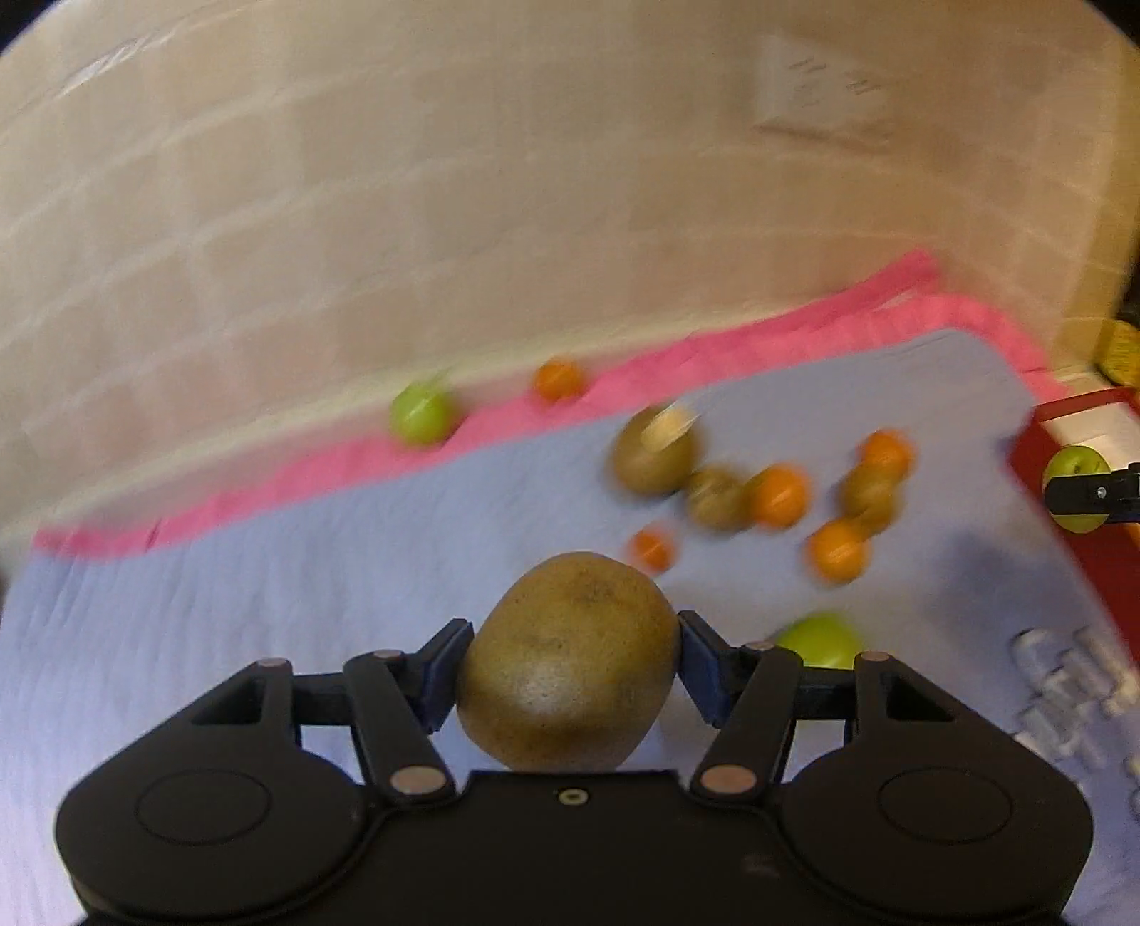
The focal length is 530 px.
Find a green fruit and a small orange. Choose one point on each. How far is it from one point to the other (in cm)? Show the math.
Green fruit: at (568, 670), depth ≈ 11.1 cm
Small orange: at (837, 548), depth ≈ 26.9 cm
Gap across the image ≈ 14.8 cm
Depth gap = 26.9 - 11.1 = 15.8 cm
Total distance = √(gap across the image² + depth gap²) = √(14.8² + 15.8²) = 21.6 cm
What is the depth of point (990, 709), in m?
0.210
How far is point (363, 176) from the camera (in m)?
0.270
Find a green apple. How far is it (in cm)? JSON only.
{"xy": [821, 638], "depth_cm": 21.3}
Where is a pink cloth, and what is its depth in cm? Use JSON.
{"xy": [896, 307], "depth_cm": 48.2}
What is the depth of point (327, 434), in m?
0.363
